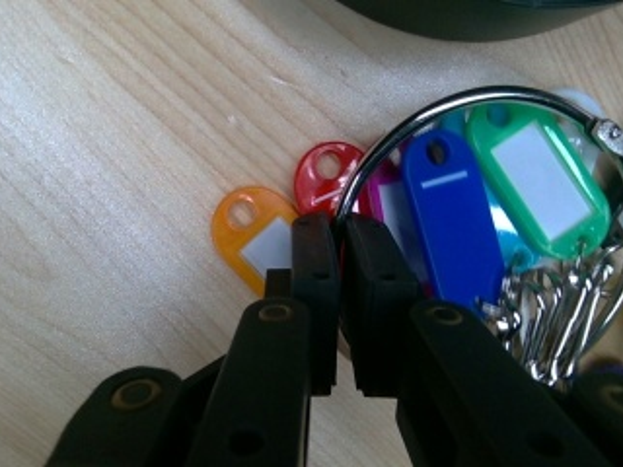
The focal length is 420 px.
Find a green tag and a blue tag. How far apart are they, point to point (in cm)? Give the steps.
Green tag: pixel (534, 179), depth ≈ 11.7 cm
Blue tag: pixel (456, 207), depth ≈ 10.8 cm
Difference in the image plane ≈ 2.6 cm
Depth difference = 11.7 - 10.8 = 0.9 cm
Straight-line distance = sqrt(difference in the image plane^2 + depth difference^2) = sqrt(2.6^2 + 0.9^2) = 2.8 cm
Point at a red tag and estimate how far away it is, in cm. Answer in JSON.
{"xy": [328, 176], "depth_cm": 11.1}
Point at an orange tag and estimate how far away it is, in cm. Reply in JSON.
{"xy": [254, 238], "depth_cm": 11.1}
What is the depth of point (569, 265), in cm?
11.9
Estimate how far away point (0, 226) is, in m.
0.104
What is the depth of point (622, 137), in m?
0.117
